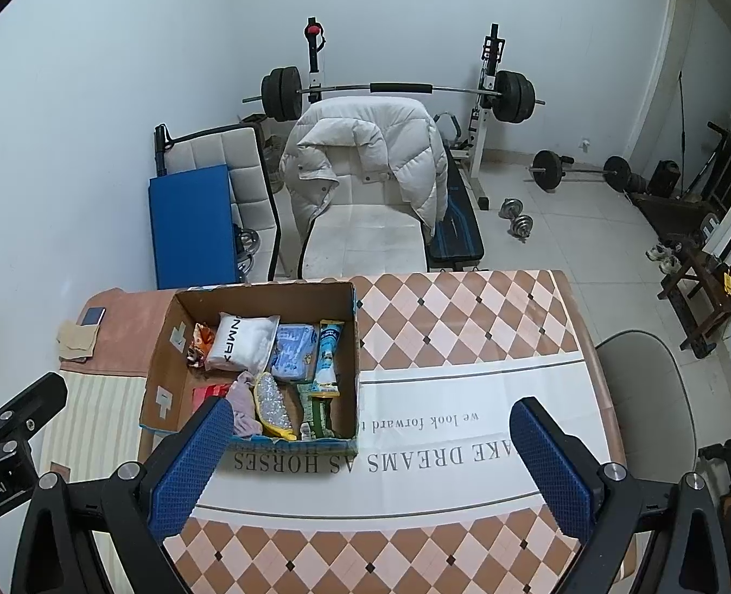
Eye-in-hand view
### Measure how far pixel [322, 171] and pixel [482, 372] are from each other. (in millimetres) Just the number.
903

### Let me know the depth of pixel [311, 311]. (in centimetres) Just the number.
59

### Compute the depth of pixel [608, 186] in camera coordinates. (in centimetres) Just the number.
217

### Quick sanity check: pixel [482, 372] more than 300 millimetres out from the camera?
Yes.

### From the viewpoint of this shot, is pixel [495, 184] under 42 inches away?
No.

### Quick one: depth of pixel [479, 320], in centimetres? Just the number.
61

